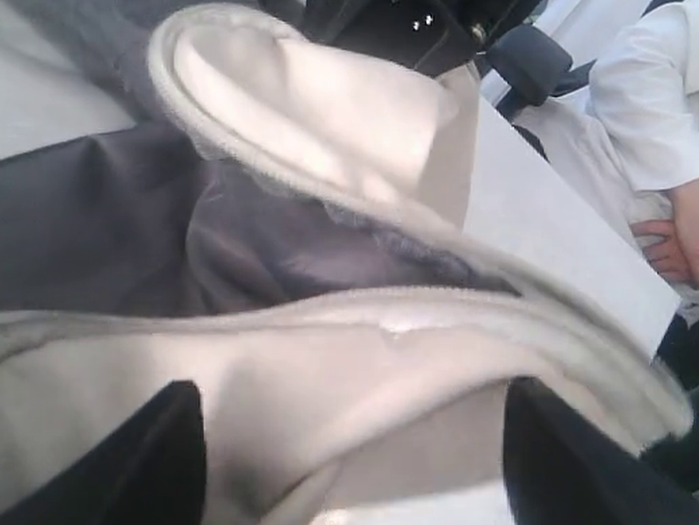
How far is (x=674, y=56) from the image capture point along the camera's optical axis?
36.62 inches

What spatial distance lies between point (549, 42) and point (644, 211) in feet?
0.995

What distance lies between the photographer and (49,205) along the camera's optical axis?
25.1cm

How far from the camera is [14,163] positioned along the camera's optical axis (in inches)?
10.09

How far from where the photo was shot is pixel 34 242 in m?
0.241

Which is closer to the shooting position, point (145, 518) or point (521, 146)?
point (145, 518)

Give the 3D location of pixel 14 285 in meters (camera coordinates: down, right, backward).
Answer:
(0.008, -0.115, -0.230)

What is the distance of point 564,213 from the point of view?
27.47 inches

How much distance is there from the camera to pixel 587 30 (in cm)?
207.5

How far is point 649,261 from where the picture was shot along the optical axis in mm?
901

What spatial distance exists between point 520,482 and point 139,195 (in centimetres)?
20.8

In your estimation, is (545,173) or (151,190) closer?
(151,190)

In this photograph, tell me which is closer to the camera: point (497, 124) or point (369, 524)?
point (369, 524)

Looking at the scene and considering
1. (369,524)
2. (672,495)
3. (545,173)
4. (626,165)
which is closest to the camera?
(672,495)

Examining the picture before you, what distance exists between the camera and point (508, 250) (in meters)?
0.581

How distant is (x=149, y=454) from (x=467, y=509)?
288mm

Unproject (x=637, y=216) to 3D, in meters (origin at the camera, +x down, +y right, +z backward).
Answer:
(-0.063, 0.393, -0.915)

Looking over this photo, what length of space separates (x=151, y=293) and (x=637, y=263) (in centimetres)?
59.4

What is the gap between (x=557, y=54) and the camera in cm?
100.1

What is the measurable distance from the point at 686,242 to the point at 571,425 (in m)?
0.854

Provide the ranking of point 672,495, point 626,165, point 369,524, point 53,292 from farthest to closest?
1. point 626,165
2. point 369,524
3. point 53,292
4. point 672,495

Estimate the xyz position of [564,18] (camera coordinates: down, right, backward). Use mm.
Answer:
(-772, 680, -2105)
